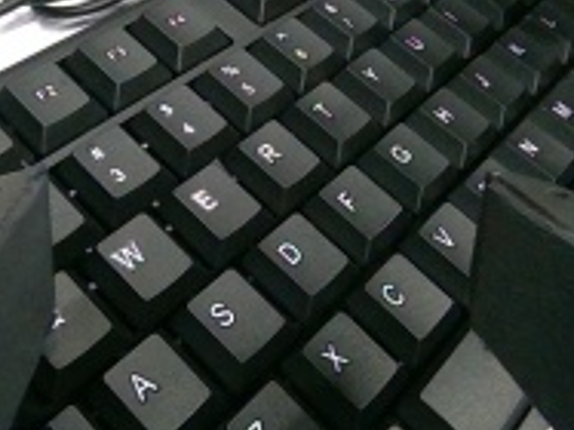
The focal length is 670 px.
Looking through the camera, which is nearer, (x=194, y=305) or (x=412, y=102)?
(x=194, y=305)

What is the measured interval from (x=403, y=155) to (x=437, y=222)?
0.057ft

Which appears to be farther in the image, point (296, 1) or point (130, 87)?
point (296, 1)

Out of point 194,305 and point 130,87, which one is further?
point 130,87

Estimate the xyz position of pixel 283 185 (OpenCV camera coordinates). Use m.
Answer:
(-0.001, -0.006, 0.137)

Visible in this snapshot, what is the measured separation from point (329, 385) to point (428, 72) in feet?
0.285

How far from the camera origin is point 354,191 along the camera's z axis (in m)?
0.142

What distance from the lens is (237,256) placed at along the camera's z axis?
0.430ft

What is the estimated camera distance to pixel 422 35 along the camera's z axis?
175mm

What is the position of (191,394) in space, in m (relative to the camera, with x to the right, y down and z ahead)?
(-0.016, 0.029, 0.110)

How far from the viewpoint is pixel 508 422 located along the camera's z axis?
12.6cm

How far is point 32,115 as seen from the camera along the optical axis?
12.9cm

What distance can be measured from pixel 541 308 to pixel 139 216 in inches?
2.79

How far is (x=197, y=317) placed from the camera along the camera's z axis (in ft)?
0.384

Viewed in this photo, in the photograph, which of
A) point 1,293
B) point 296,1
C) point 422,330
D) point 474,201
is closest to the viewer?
point 1,293

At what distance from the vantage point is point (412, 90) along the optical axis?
0.164 meters

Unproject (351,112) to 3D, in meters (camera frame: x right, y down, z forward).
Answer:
(0.014, -0.024, 0.153)

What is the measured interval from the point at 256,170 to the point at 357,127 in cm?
2.8

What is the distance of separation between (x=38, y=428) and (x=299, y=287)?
51 millimetres

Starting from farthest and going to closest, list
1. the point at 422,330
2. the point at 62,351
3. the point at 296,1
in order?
the point at 296,1, the point at 422,330, the point at 62,351

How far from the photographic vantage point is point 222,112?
148 mm

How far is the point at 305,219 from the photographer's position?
134 millimetres

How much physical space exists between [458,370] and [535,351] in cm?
4.1
